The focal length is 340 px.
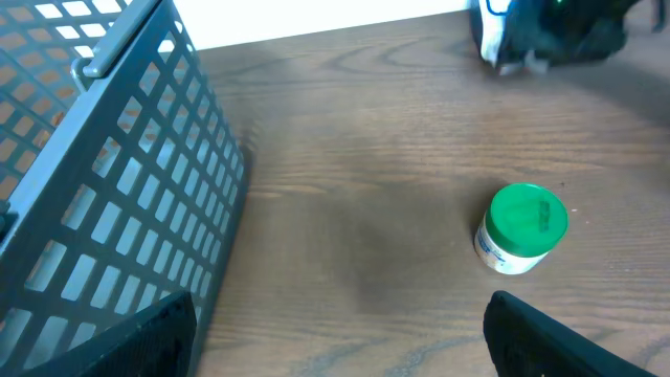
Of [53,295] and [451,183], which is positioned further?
[451,183]

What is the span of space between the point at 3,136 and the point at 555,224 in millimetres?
567

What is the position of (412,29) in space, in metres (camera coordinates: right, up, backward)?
(0.131, 0.274, -0.584)

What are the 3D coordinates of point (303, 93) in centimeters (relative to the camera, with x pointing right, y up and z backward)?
(-5.5, 15.4, -55.1)

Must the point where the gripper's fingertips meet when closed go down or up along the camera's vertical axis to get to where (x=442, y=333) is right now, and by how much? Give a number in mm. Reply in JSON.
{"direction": "down", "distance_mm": 115}

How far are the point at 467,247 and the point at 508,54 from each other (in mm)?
222

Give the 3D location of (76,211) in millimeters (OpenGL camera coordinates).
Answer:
(-153, -13, -198)

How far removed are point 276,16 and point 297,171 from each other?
1.039ft

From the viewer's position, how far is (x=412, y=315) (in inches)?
14.15

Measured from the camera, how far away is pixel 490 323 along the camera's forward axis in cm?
9.3

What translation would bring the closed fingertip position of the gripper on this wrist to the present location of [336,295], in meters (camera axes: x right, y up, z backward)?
(0.000, -0.087, -0.286)

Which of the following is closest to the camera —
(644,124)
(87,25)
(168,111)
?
(168,111)

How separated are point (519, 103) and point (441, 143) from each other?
129 mm

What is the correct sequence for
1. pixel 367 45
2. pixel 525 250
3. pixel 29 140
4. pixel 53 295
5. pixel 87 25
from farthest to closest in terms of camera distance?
1. pixel 367 45
2. pixel 29 140
3. pixel 87 25
4. pixel 525 250
5. pixel 53 295

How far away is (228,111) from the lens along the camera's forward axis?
55.8 centimetres

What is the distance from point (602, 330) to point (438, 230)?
0.18 metres

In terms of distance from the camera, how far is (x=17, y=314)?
6.62 inches

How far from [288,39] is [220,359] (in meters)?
0.53

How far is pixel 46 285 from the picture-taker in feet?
0.60

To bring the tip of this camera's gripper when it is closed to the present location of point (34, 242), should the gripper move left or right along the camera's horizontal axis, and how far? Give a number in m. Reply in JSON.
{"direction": "left", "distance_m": 0.152}

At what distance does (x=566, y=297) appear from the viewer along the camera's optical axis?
344 mm

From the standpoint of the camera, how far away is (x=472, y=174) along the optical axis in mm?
429

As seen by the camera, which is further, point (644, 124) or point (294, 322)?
point (644, 124)

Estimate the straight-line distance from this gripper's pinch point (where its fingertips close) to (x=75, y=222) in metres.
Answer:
0.18

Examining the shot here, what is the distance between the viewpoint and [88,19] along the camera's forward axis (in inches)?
13.25

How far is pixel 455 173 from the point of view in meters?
0.43
